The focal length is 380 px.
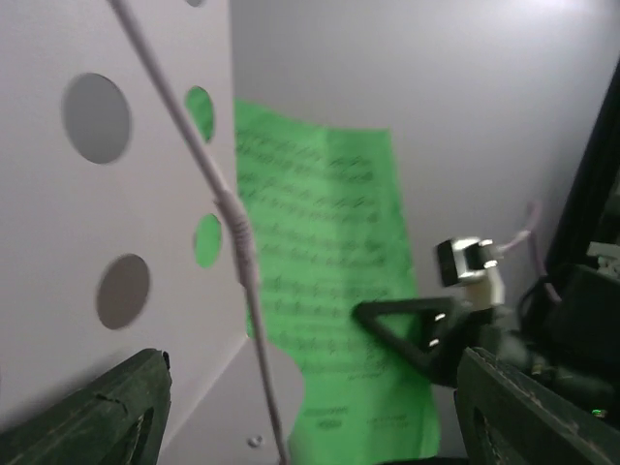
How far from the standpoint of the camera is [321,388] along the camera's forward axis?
0.287 m

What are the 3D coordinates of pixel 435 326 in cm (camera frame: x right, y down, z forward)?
(10.0, 7.2, 29.4)

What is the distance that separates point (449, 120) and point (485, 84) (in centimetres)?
7.5

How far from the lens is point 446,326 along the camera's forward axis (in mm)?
290

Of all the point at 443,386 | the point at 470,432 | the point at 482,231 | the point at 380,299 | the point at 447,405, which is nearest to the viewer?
the point at 470,432

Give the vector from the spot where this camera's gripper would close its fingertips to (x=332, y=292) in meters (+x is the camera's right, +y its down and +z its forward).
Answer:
(0.020, 0.013, 0.216)

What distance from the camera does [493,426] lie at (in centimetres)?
7.6

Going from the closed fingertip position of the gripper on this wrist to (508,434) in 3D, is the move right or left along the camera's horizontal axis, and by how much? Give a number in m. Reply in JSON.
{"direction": "right", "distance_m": 0.037}

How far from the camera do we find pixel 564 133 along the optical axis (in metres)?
0.599

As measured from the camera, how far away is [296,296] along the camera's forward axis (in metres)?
0.299

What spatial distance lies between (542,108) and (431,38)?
212 millimetres

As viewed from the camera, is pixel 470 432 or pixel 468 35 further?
pixel 468 35

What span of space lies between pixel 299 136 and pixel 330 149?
3.2 centimetres

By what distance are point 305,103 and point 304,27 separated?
0.321ft

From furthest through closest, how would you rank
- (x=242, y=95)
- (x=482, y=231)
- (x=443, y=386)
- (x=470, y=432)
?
(x=482, y=231), (x=242, y=95), (x=443, y=386), (x=470, y=432)

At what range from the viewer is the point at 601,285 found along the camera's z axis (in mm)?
274

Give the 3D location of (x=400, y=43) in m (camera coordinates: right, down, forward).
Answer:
(0.133, -0.270, 0.534)

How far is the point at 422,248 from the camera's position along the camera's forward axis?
1.990 feet

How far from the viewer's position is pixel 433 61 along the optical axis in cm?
54.5

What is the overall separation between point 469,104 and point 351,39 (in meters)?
0.203

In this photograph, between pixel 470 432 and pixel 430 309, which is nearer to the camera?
pixel 470 432

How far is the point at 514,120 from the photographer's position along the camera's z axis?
58.3cm

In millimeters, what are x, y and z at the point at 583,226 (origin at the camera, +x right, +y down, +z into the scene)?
(449, -12, 608)

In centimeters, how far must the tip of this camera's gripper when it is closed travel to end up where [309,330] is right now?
20.5

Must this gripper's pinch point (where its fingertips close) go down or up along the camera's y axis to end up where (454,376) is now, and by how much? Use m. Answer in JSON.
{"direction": "down", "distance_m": 0.071}

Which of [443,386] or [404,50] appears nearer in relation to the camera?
[443,386]

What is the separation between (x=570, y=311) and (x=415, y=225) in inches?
12.71
